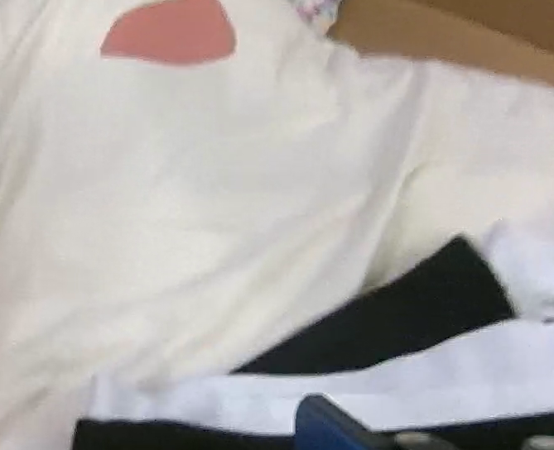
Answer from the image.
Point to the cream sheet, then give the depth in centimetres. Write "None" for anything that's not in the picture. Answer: (178, 189), 26.5 cm
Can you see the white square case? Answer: nope
